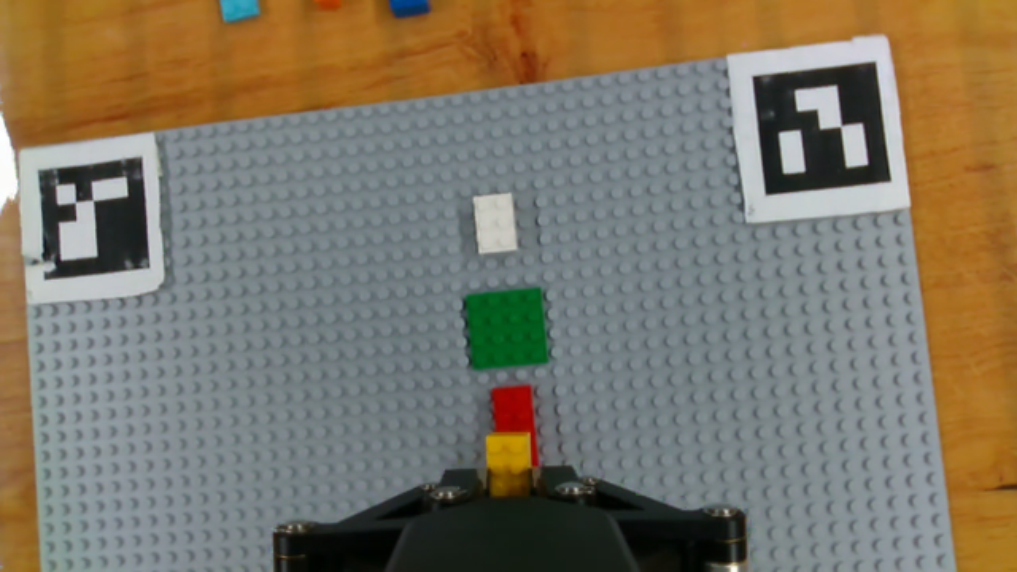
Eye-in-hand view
Tell me if the green brick is wider than 65 millimeters. Yes or no?
=> no
I want to know how far the green brick is from the camera. Answer in mm. Roughly is fine.
=> 298 millimeters
